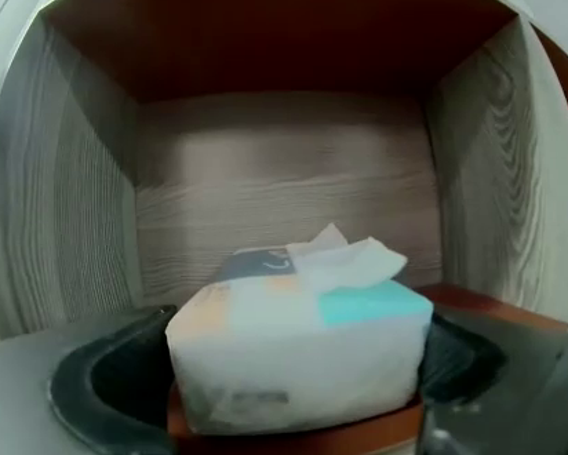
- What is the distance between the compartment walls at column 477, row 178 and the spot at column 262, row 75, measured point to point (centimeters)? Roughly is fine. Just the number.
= 20
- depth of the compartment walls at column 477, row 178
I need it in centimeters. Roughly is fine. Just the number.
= 13
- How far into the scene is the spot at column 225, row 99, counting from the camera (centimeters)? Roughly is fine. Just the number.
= 16
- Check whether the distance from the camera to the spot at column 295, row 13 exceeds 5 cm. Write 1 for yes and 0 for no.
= 1
